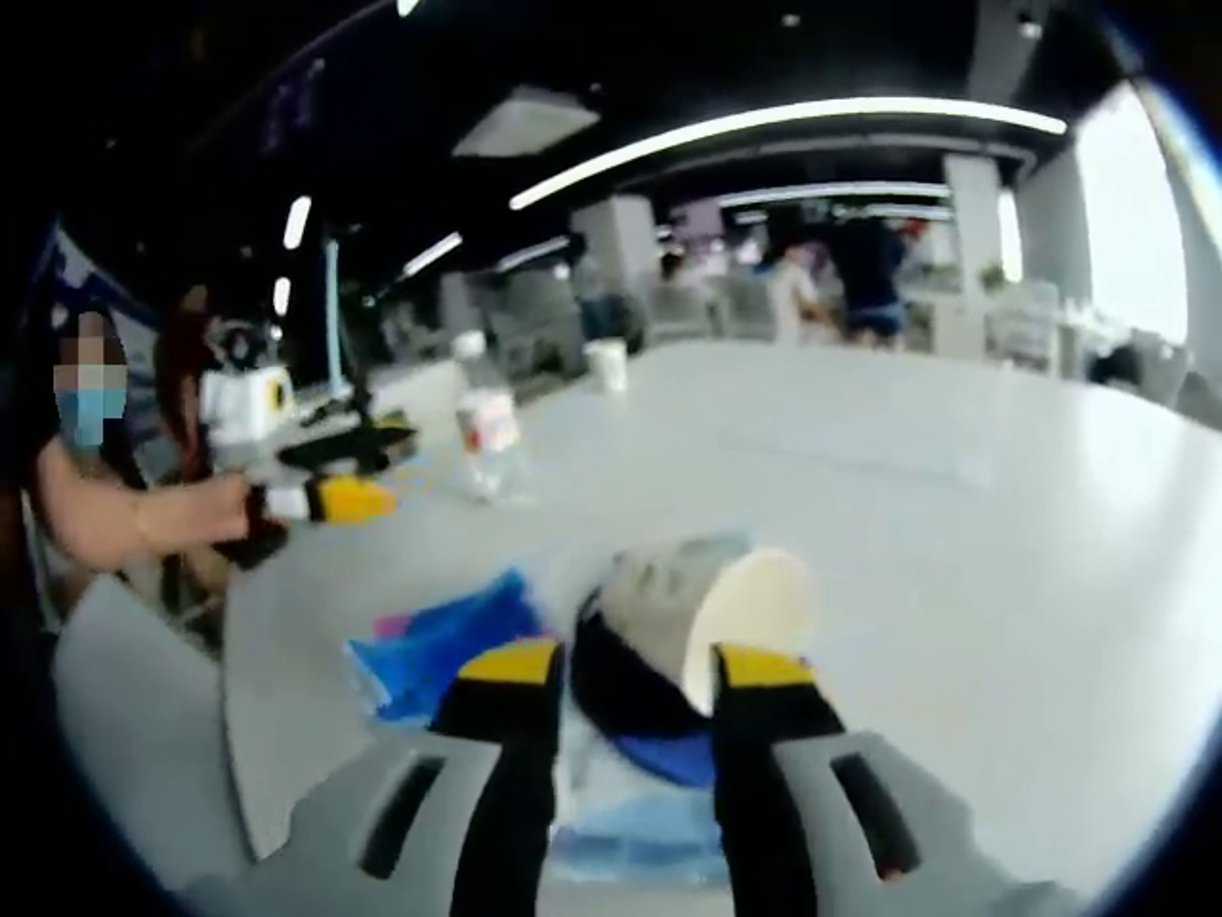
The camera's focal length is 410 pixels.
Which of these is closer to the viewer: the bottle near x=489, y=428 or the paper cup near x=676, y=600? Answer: Looks like the paper cup.
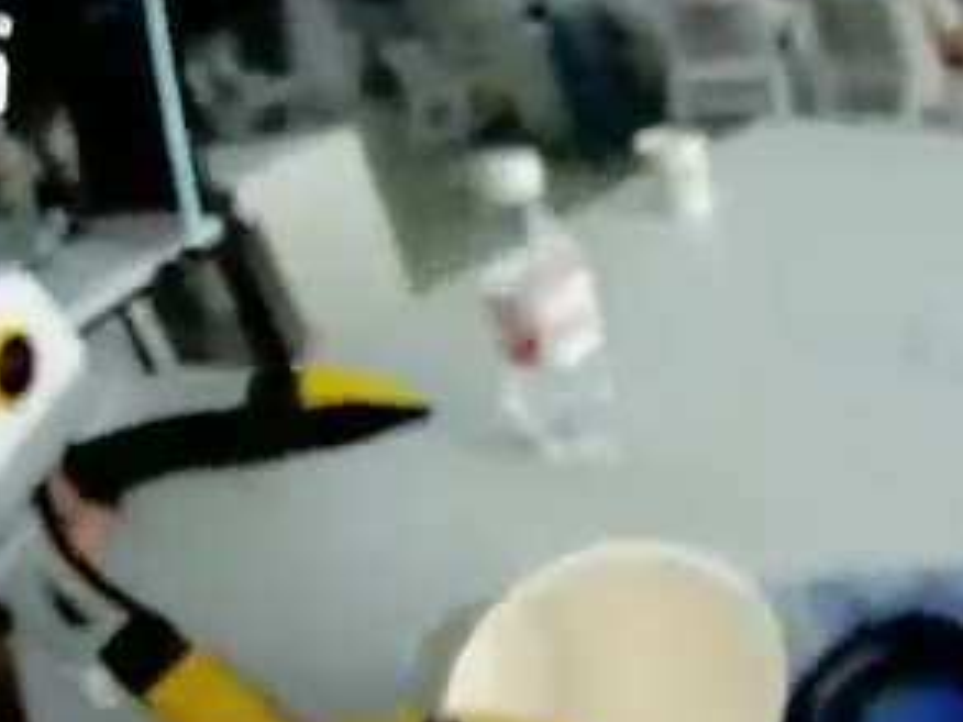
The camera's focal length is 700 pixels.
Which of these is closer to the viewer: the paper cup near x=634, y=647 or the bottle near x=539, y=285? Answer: Looks like the paper cup.
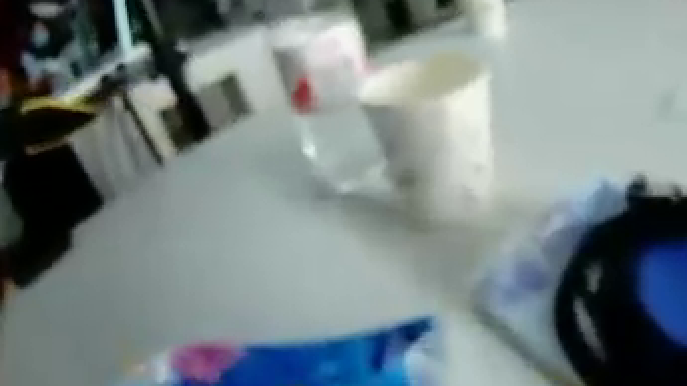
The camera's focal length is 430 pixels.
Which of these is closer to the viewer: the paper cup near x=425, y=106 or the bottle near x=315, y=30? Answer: Looks like the paper cup.
